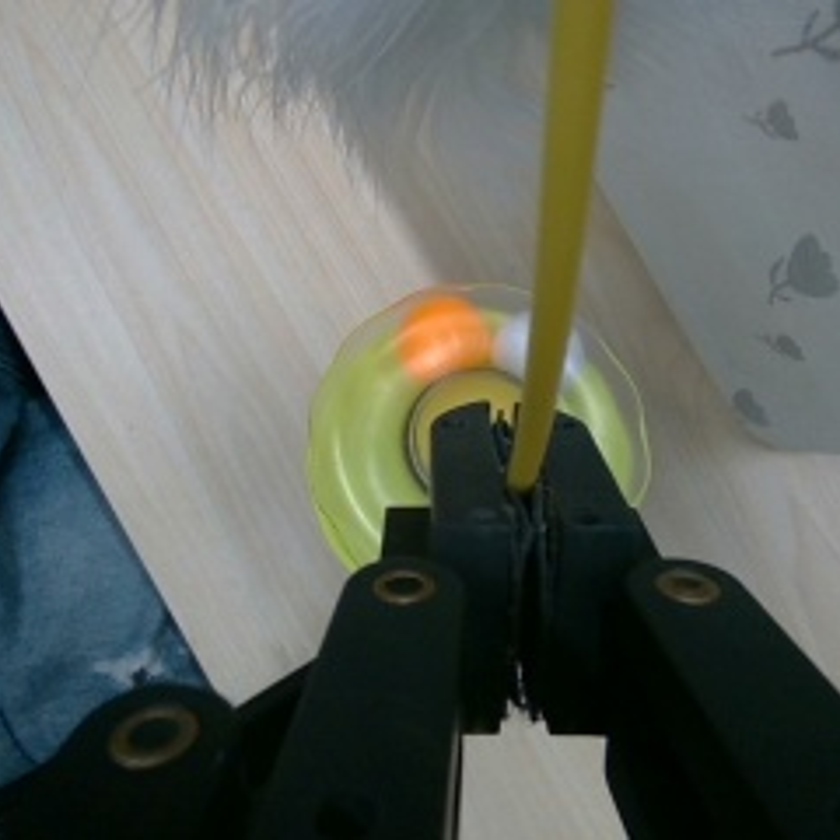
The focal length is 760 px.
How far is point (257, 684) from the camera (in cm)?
32.8
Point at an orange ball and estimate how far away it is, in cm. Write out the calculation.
Location: (446, 341)
Edges: (402, 348), (486, 324)
Size in the image = √((486 - 402)² + (348 - 324)²) = 87 px
True size ≈ 2.0 cm
Depth = focal length × true size / size in the image = 760 × 2.0 / 87 = 17.5 cm
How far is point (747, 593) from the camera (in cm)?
7.2
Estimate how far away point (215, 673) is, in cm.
32.8
